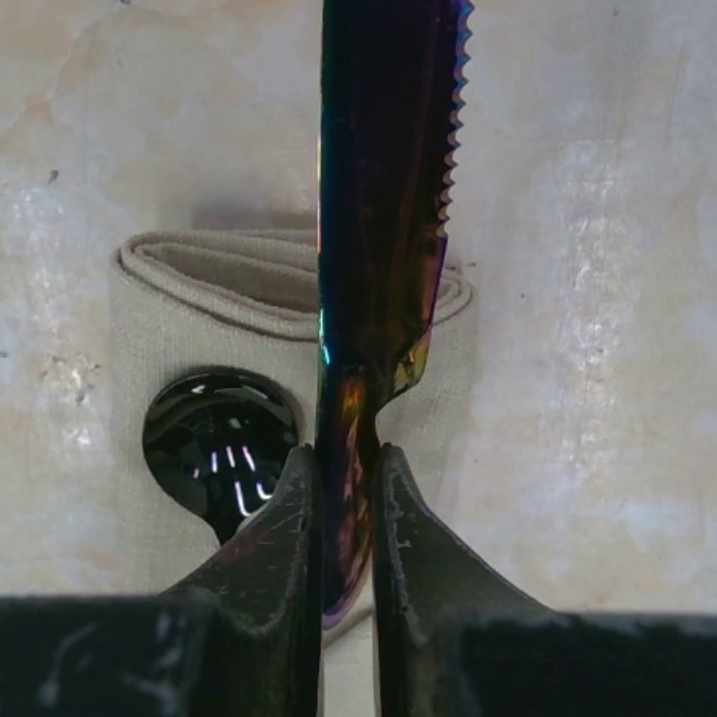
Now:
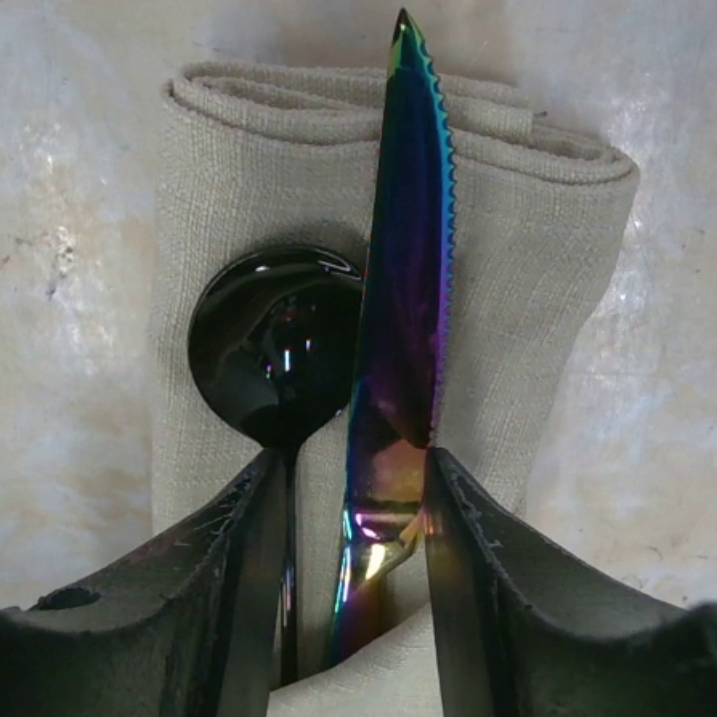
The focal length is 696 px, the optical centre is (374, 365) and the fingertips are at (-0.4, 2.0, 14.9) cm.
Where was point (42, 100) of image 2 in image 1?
[81, 252]
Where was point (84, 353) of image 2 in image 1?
[105, 449]
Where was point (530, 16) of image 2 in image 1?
[459, 195]
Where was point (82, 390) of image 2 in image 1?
[102, 479]
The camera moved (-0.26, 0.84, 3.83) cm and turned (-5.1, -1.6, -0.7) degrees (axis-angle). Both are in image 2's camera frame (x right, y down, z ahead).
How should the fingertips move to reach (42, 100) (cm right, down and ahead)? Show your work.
In image 1: (81, 252)
Lens distortion: small
Without the rotation = (81, 252) rotated by (5.1, 1.6, 0.7) degrees = (100, 185)
Parallax in y = 185 - 100 = 85 px
Pixels from centre = 185 - 365 = -180 px
Depth = (focal length * move down - pixels from centre * move ahead) / parallax = (696 * 0.84 - (-180) * 3.83) / 85 = (584.64 - (-689.4)) / 85 = 1274.04 / 85 = 15.0 cm
Right of the camera = (x - centre x) * depth / focal length = (42 - 374) * 15.0 / 696 = -7.2 cm
Down from the camera = (y - centre y) * depth / focal length = (100 - 365) * 15.0 / 696 = -5.7 cm
Offset = (right, down, depth) - fingertips = (-7.2, -5.7, 15.0) - (-0.4, 2.0, 14.9) = (-6.8, -7.7, 0.1) cm
Would closing now pinch that exact spot? no
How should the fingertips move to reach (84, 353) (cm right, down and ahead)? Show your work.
In image 1: (105, 449)
Lens distortion: small
Without the rotation = (105, 449) rotated by (5.1, 1.6, 0.7) degrees = (128, 383)
Parallax in x = 128 - 84 = 44 px
Pixels from centre = 128 - 374 = -246 px
Depth = (focal length * move right - pixels from centre * move ahead) / parallax = (696 * (-0.26) - (-246) * 3.83) / 44 = (-180.96 - (-942.18)) / 44 = 761.22 / 44 = 17.3 cm
Right of the camera = (x - centre x) * depth / focal length = (84 - 374) * 17.3 / 696 = -7.2 cm
Down from the camera = (y - centre y) * depth / focal length = (353 - 365) * 17.3 / 696 = -0.3 cm
Offset = (right, down, depth) - fingertips = (-7.2, -0.3, 17.3) - (-0.4, 2.0, 14.9) = (-6.8, -2.3, 2.4) cm
Would closing now pinch that exact spot? no
